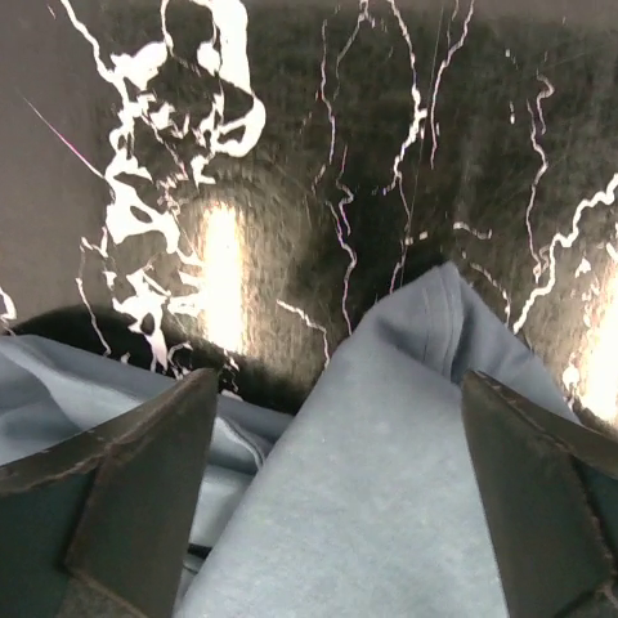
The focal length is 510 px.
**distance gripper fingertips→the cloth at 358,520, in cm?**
The gap is 6.1 centimeters.

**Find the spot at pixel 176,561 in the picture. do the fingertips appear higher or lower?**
The fingertips are higher in the picture.

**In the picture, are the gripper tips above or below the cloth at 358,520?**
In the picture, the gripper tips are above the cloth at 358,520.

